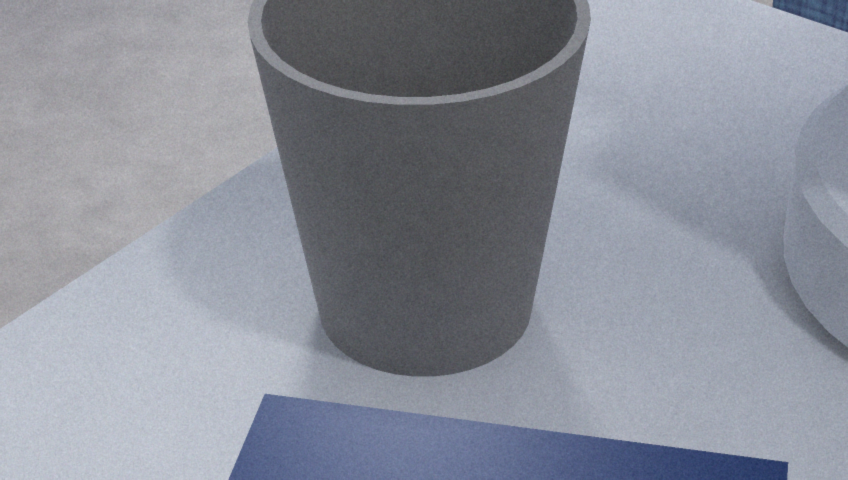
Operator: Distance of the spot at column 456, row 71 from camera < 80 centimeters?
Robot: yes
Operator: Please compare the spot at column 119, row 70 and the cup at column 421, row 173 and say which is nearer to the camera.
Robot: The cup at column 421, row 173 is closest.
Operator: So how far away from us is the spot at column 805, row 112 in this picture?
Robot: Its depth is about 50.6 centimeters.
